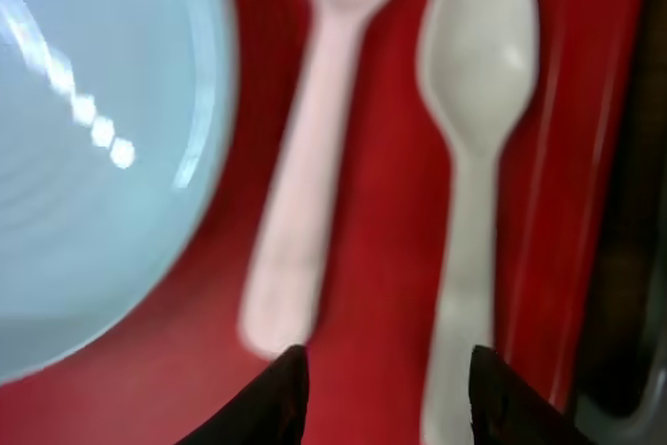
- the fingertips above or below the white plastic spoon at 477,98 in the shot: below
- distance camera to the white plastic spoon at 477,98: 12 centimetres
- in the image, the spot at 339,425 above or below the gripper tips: below
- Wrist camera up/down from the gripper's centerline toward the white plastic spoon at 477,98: up
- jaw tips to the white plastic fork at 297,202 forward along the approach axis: 4 centimetres
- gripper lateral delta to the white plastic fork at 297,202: 3 centimetres left
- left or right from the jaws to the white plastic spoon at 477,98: right
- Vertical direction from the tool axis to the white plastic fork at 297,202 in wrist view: up
